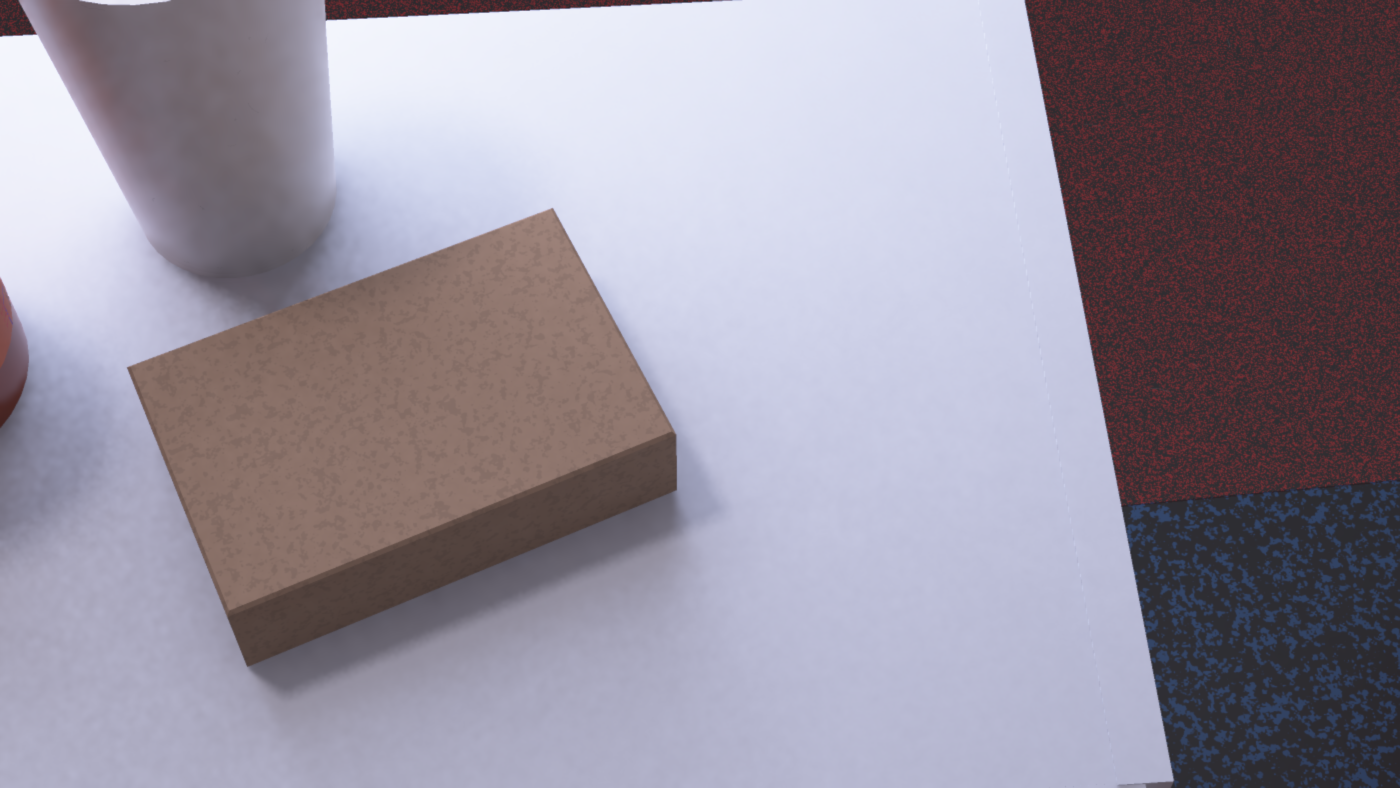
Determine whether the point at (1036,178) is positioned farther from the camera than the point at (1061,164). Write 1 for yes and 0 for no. 0
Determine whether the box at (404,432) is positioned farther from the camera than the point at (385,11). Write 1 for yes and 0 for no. 0
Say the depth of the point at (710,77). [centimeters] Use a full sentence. From where the picture was taken, the point at (710,77) is about 55.7 cm away.
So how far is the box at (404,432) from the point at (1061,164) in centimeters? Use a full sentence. The vector from the box at (404,432) to the point at (1061,164) has a length of 187.1 cm.
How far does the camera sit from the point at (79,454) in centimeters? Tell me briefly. The point at (79,454) is at a depth of 50.0 cm.
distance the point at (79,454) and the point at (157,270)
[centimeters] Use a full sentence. Measured in 3D, the distance from the point at (79,454) to the point at (157,270) is 5.1 cm.
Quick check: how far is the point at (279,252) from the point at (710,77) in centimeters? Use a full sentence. The estimated distance from the point at (710,77) to the point at (279,252) is 11.6 cm.
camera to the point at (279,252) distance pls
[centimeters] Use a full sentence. The distance between the lens and the point at (279,252) is 52.1 cm.
